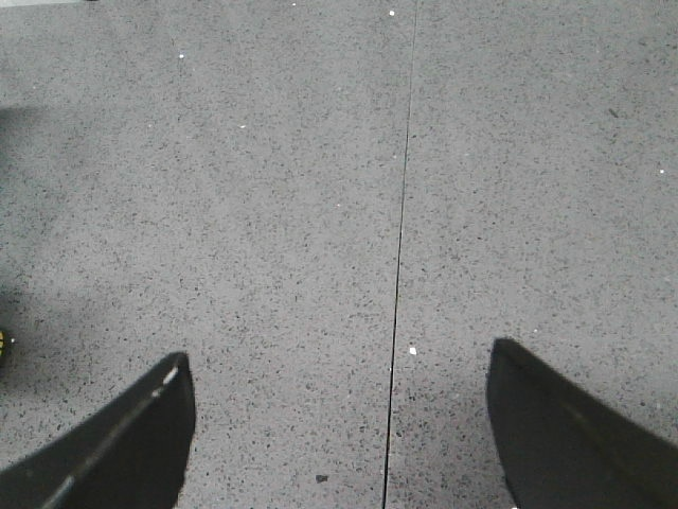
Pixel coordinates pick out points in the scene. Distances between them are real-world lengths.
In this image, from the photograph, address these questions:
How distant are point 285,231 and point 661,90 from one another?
1.101ft

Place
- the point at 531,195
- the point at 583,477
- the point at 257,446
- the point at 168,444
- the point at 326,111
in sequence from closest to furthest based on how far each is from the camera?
the point at 583,477
the point at 168,444
the point at 257,446
the point at 531,195
the point at 326,111

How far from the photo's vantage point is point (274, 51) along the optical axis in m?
0.536

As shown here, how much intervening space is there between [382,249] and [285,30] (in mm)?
285

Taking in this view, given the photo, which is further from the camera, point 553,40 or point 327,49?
point 327,49

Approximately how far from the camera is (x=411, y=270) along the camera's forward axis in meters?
0.393

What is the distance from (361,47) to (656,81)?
0.863ft

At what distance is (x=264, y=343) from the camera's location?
38.1 cm

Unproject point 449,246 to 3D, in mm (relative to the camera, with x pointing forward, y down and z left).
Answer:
(398, 3, -87)

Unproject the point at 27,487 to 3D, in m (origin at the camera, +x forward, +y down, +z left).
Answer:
(0.067, 0.031, 0.040)

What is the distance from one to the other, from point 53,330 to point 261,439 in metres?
0.194

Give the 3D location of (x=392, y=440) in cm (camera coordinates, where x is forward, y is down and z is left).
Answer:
(33.7, 12.7, -3.6)

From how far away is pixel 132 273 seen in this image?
42.9cm

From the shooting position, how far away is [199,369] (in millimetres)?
379

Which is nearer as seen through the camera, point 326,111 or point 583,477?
point 583,477

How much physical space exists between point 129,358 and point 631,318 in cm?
35.6

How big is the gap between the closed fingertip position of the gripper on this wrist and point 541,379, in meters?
0.041

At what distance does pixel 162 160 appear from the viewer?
48.5 centimetres

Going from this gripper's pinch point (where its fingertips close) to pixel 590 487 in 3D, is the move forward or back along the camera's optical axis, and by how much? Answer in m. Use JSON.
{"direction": "back", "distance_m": 0.044}

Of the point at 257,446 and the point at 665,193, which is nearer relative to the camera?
the point at 257,446

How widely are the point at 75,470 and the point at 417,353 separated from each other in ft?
1.011

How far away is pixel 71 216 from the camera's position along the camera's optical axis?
0.468 meters

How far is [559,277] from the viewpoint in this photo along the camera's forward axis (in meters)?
0.373

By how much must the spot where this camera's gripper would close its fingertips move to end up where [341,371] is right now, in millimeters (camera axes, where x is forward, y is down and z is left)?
(246, 58, -1)

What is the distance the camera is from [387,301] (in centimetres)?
38.3

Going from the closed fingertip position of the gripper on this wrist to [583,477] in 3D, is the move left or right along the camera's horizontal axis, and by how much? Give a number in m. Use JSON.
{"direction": "right", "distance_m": 0.032}

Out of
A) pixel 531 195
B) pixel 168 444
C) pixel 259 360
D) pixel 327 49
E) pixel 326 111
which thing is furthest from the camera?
pixel 327 49
